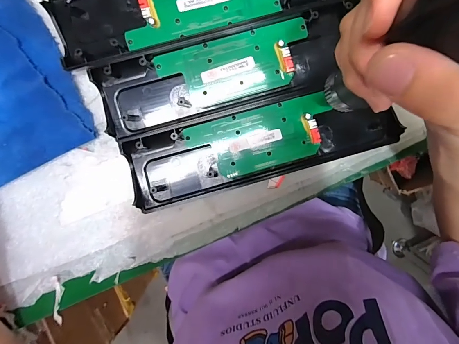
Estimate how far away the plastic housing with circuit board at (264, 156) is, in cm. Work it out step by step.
Edges: (133, 187), (397, 115)
True size ~ 25.1 cm
Size in pixels = sqrt((397 - 133)**2 + (187 - 115)**2) = 274 px
Focal length ~ 300 px
Depth = focal length * true size / size in pixels = 300 * 25.1 / 274 = 27.5 cm
